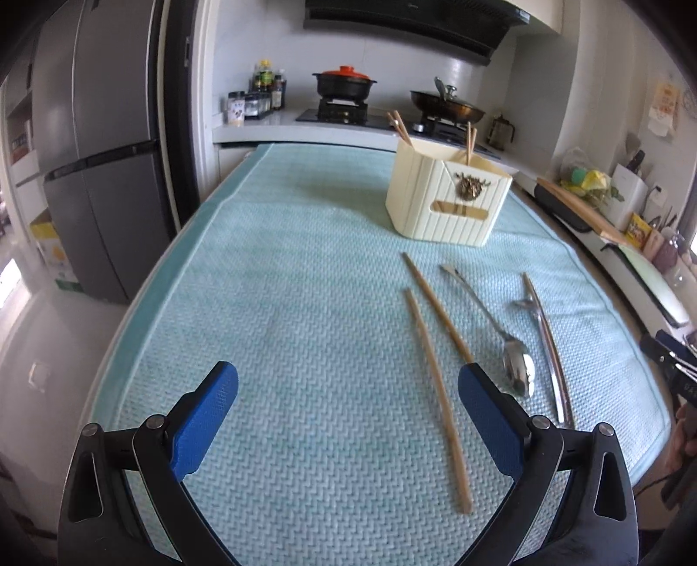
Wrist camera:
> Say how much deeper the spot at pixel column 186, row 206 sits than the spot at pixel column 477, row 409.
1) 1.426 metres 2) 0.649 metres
2
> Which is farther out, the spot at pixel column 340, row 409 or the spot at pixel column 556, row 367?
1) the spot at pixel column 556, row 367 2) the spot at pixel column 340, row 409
1
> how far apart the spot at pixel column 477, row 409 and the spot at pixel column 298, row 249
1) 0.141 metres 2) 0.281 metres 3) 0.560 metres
2
